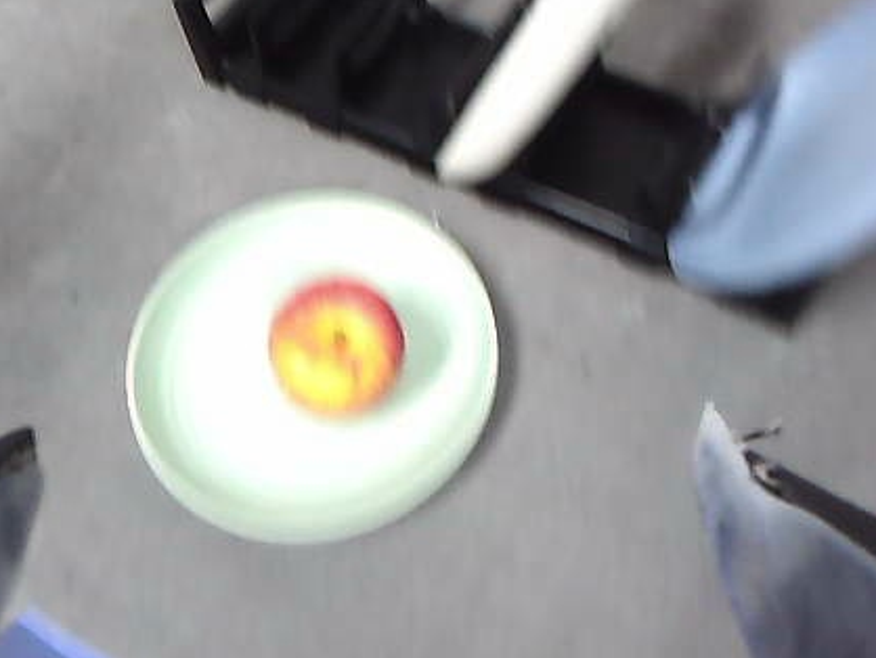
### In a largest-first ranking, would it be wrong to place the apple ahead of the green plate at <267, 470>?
yes

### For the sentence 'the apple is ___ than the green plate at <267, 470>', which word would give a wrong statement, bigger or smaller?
bigger

